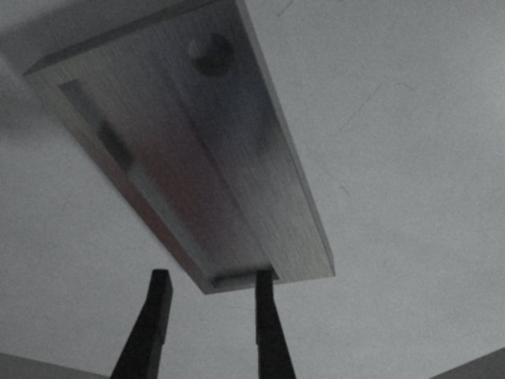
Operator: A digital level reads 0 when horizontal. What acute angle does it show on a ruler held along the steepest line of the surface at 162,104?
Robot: Roughly 0°
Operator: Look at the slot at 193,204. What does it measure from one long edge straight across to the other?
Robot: Roughly 3.8 centimeters
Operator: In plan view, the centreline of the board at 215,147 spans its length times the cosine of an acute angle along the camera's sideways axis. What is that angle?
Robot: Roughly 70°
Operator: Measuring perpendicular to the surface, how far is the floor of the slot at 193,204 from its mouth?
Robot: Roughly 0.5 centimeters
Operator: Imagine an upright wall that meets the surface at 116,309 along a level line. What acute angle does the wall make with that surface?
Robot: Roughly 90°
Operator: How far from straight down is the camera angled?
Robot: Roughly 44°
